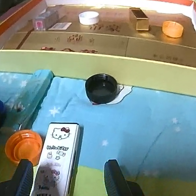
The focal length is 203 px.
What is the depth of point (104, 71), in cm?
19.1
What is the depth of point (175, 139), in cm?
14.7
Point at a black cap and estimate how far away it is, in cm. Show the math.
Position in the image: (102, 88)
Opposite edges: (85, 92), (118, 85)
Span in pixels = √((118 − 85)² + (92 − 85)²) = 34 px
Actual span ≈ 3.1 cm
Depth = focal length × actual span / span in pixels = 203 × 3.1 / 34 = 18.5 cm
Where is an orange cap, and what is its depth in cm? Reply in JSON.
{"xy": [23, 144], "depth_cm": 16.2}
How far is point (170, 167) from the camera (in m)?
0.132
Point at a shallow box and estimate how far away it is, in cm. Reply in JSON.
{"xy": [100, 66], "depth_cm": 18.7}
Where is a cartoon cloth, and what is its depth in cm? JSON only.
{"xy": [172, 136], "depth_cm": 14.9}
